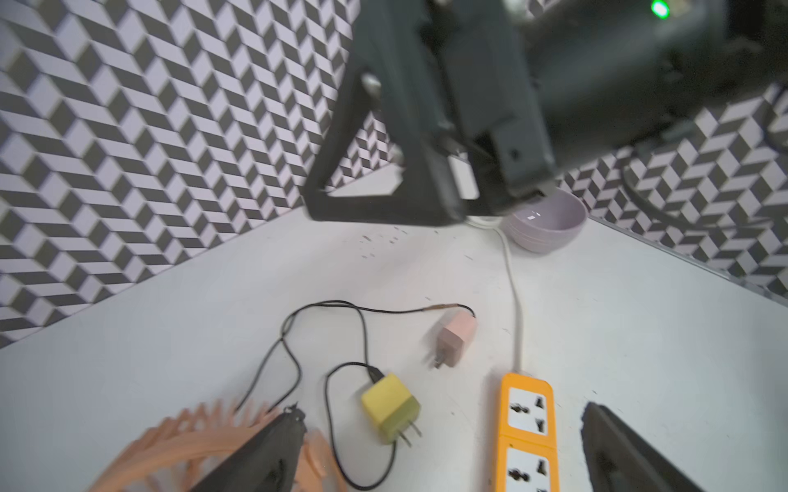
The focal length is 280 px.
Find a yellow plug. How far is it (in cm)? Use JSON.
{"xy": [390, 409], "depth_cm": 24.2}
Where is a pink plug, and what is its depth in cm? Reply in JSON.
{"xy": [454, 340], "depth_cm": 27.9}
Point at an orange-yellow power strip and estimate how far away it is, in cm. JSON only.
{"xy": [526, 429], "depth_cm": 23.4}
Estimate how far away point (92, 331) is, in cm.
33.4
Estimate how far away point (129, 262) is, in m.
0.398
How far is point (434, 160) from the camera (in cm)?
8.6
